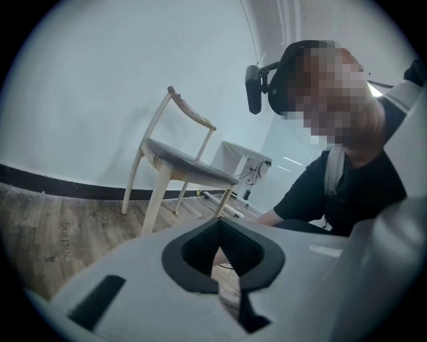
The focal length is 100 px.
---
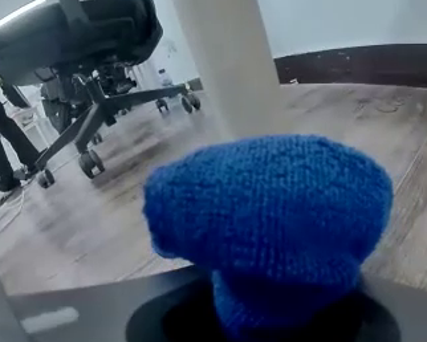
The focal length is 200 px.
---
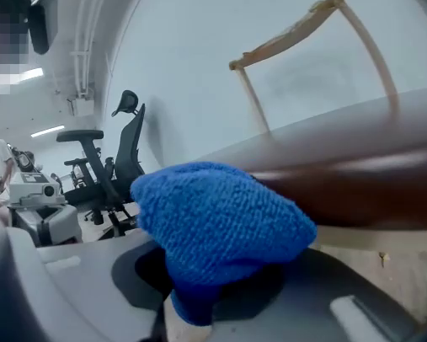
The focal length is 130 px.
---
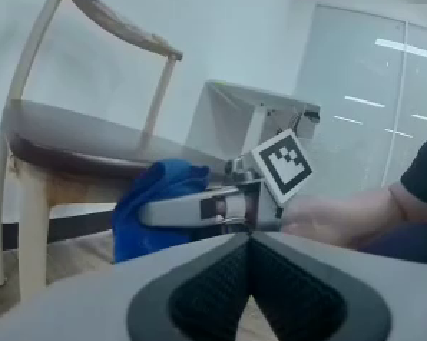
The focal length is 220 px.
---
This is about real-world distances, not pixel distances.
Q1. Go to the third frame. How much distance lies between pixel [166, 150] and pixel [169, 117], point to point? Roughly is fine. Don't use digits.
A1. twenty-eight centimetres

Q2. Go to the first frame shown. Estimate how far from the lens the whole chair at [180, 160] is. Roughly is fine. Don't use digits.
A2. twenty-two centimetres

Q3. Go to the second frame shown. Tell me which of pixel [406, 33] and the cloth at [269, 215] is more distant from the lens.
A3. pixel [406, 33]

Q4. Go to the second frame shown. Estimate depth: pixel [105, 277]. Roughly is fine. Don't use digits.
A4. twenty centimetres

